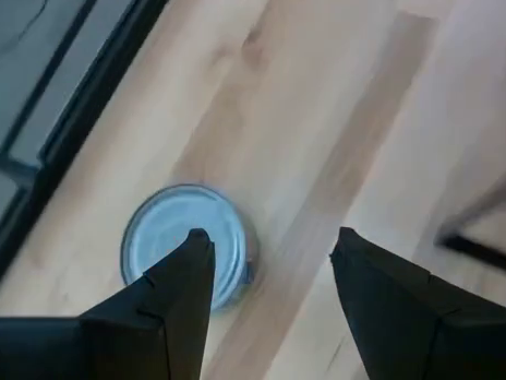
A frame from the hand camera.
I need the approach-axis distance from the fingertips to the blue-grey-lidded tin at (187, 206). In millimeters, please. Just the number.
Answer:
129
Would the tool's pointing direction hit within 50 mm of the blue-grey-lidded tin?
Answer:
No.
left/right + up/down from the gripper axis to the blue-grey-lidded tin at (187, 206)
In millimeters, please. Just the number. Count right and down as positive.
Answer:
(-47, 41)
